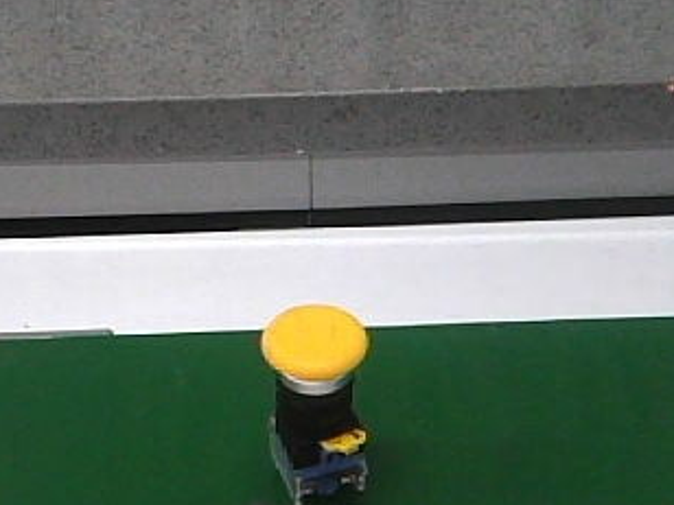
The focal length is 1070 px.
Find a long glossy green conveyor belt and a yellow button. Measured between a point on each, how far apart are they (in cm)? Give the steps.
Long glossy green conveyor belt: pixel (607, 455), depth ≈ 43.3 cm
Yellow button: pixel (316, 342), depth ≈ 39.1 cm
Offset in the image plane ≈ 12.8 cm
Depth offset = 43.3 - 39.1 = 4.2 cm
Total distance = √(offset in the image plane² + depth offset²) = √(12.8² + 4.2²) = 13.5 cm
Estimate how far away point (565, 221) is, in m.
0.671
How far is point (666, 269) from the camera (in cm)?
62.7
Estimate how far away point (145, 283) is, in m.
0.647
